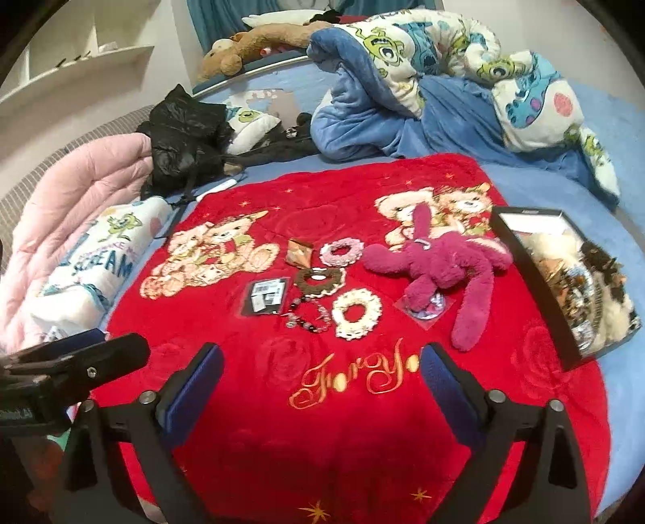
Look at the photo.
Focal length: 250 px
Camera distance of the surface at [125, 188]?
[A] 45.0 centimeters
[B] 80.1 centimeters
B
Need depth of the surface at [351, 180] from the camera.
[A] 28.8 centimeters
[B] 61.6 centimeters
B
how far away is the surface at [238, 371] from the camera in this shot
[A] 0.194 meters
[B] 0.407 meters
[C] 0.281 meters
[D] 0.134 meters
C
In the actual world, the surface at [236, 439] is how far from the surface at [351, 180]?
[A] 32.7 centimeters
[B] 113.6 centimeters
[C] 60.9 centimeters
C
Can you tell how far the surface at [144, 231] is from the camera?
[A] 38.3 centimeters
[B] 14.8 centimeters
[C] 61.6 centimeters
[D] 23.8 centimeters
C
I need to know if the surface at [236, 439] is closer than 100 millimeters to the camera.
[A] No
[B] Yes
A
